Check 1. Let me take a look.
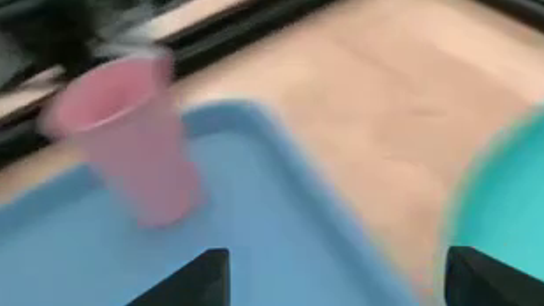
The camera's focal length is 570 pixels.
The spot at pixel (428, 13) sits 21.2 inches from the camera.
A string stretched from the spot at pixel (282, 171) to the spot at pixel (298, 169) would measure 1.0 inches.
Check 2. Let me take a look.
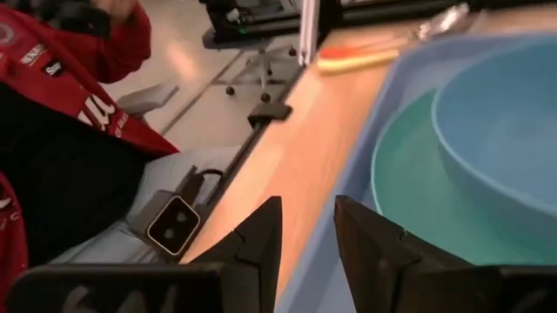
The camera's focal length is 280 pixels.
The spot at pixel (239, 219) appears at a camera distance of 10.7 inches.
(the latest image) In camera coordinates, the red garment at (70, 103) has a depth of 21.1 inches.
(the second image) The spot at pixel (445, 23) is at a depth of 14.6 inches.
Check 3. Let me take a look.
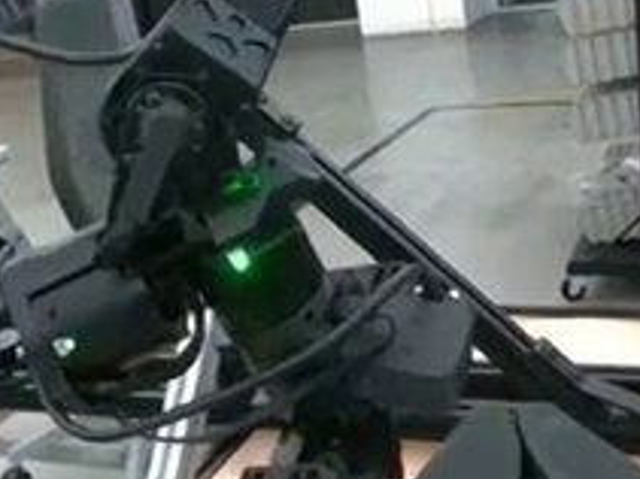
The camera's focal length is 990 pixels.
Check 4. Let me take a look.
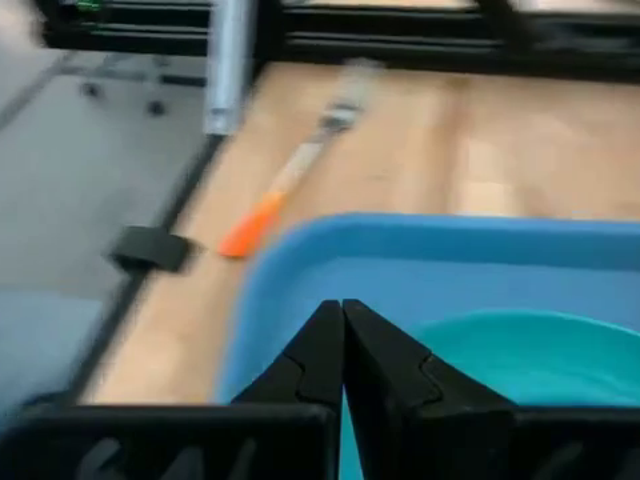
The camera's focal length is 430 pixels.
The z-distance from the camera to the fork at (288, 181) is 11.9 inches.
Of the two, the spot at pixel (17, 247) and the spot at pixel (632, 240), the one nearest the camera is the spot at pixel (632, 240).
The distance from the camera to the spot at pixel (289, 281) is 10.1 inches.
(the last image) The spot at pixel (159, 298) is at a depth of 10.0 inches.
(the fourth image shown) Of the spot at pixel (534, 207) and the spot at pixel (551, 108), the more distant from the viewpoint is the spot at pixel (551, 108).
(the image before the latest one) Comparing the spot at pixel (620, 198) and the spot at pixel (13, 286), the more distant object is the spot at pixel (620, 198).
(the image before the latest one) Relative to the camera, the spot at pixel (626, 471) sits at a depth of 3.3 inches.
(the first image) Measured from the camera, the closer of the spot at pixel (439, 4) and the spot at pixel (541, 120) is the spot at pixel (541, 120).
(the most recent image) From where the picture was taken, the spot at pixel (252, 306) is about 9.3 inches away.
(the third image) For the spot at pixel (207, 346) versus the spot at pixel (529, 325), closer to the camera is the spot at pixel (207, 346).
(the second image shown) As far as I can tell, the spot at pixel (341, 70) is 15.5 inches from the camera.
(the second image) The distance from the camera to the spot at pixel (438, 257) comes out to 2.4 inches.
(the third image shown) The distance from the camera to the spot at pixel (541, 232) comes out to 118.4 inches.
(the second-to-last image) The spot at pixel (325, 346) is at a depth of 18.4 inches.
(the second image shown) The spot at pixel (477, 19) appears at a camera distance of 14.8 inches.
